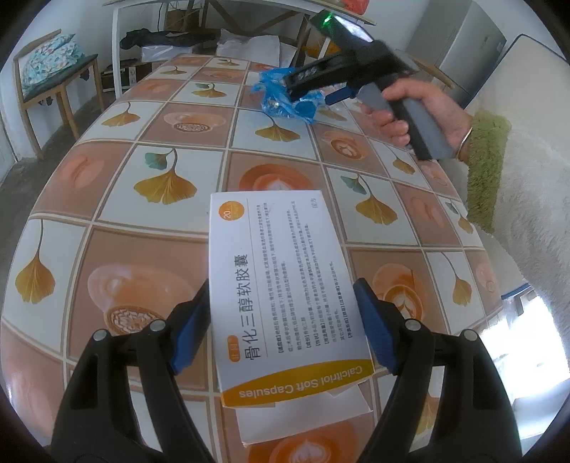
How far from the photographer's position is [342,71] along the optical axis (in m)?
0.166

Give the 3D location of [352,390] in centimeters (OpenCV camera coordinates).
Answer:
(4.1, 10.1, 10.3)

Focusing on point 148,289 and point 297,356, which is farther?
point 148,289

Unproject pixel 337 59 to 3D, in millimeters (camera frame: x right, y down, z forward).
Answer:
(49, -160, 161)

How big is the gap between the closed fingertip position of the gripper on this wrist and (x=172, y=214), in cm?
9.2

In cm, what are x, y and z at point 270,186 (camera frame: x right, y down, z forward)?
(-1.3, -3.4, 18.2)

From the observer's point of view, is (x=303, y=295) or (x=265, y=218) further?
(x=265, y=218)

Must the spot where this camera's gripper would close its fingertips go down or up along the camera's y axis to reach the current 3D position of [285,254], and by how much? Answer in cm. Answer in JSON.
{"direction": "up", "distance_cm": 2.0}

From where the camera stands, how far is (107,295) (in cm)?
9.4

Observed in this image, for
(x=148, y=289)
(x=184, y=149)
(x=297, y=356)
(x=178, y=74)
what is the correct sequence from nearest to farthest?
(x=297, y=356)
(x=148, y=289)
(x=184, y=149)
(x=178, y=74)

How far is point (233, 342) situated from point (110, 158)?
19.2cm

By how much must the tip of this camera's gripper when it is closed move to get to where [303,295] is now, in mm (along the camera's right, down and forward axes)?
(8, -2, -30)

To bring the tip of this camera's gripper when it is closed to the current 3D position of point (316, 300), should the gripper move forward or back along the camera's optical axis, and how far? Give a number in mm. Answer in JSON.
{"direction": "back", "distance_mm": 31}

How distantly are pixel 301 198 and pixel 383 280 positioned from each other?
0.092 m

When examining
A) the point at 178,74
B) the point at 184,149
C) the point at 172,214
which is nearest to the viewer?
the point at 172,214

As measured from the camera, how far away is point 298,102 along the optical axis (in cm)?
24.7

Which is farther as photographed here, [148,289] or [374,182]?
[374,182]

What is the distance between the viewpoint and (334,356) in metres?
0.083

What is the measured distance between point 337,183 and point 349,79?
0.361ft

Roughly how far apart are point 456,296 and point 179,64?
0.601m

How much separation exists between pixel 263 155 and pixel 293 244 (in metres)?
0.119

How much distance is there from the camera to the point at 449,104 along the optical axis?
0.446 feet

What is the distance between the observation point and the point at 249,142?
211 millimetres

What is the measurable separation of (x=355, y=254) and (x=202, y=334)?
12.5 centimetres

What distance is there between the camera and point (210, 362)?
96 mm

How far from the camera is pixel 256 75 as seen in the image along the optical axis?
34.9 centimetres

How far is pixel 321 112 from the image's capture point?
1.004 feet
